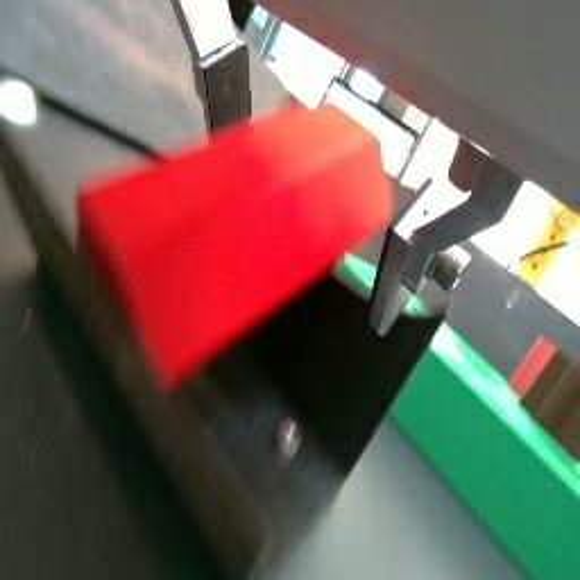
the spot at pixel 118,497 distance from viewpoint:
3.6 inches
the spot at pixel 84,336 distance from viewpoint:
4.8 inches
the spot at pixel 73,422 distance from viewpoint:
3.8 inches
